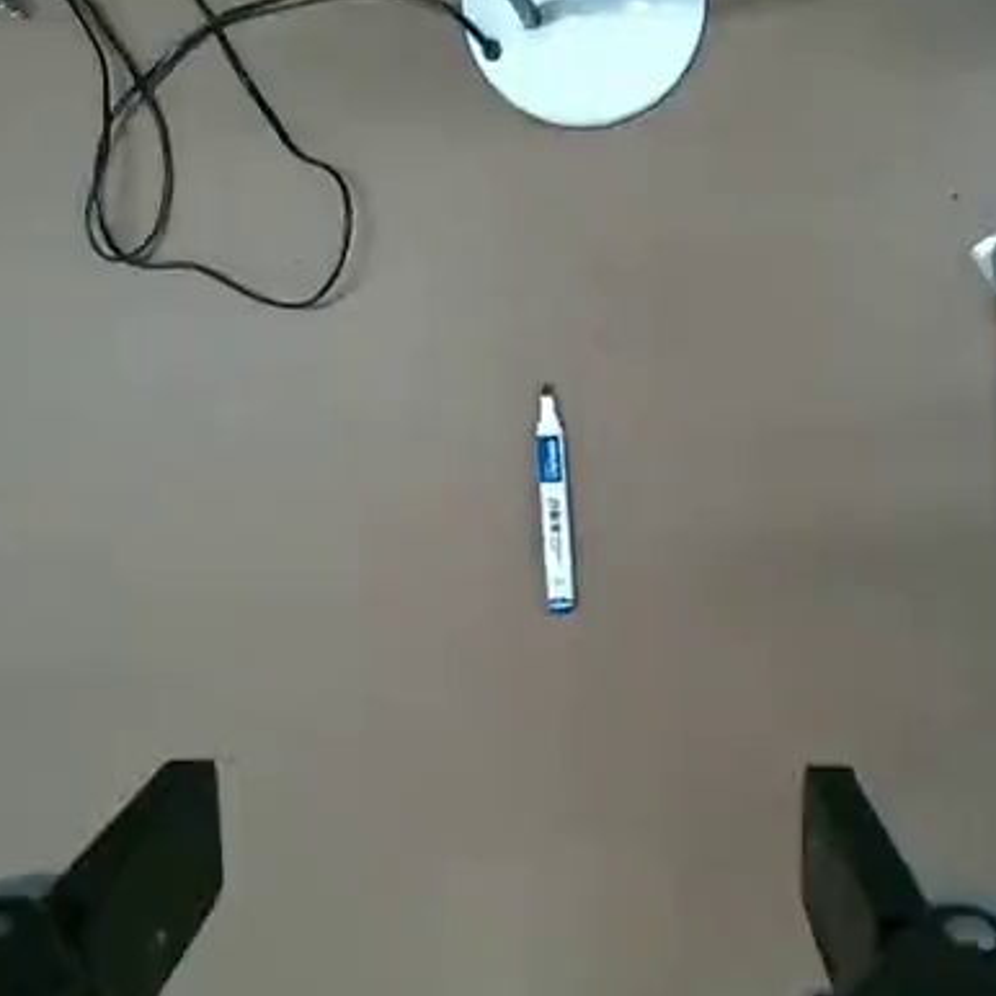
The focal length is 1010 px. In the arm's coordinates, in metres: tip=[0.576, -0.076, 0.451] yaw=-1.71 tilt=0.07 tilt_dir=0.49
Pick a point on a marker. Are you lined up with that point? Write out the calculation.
Marker: pixel (556, 499)
Going straight down, the gripper lands at: (598, 485)
Error right in the image ~ -0.025 m
Error up in the image ~ -0.008 m
Image right, in the arm's axes = (cos(yaw), sin(yaw)) = (cos(-1.71), sin(-1.71)) = (-0.139, -0.990)
Image up, in the arm's axes = (-sin(yaw), cos(yaw)) = (0.990, -0.139)
Move = error right * image right + error up * image up = -0.025 * (-0.139, -0.990) + (-0.008) * (0.990, -0.139) = (-0.004, 0.026) m
New position = tip + move = (0.576, -0.076) + (-0.004, 0.026) = (0.572, -0.050) m
Distance to move = sqrt((-0.004)**2 + 0.026**2) = 0.026 m
Lined up (within 0.02 m)? 0.026 >= 0.02, so no
